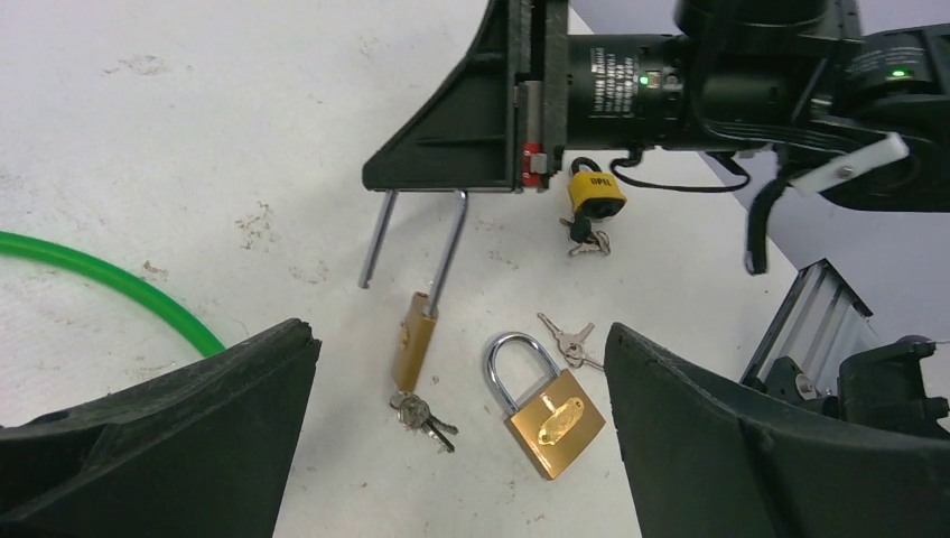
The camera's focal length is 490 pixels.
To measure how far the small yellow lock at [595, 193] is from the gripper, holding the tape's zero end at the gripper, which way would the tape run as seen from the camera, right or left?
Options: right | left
right
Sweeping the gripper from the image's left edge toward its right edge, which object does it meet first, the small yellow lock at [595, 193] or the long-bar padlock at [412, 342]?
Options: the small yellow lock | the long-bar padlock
the long-bar padlock
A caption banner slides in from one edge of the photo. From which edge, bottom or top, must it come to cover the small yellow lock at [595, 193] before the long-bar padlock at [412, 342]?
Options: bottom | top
top
